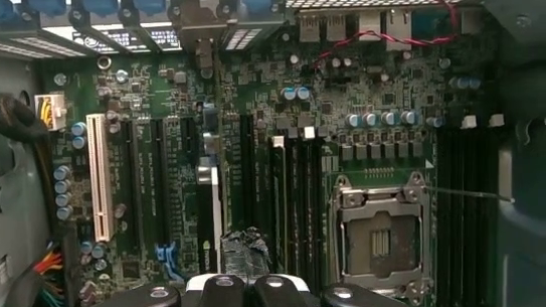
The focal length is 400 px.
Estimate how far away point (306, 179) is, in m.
0.280
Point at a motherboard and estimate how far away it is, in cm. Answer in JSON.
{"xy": [182, 149], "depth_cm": 27.6}
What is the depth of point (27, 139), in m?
0.217
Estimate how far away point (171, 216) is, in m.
0.280
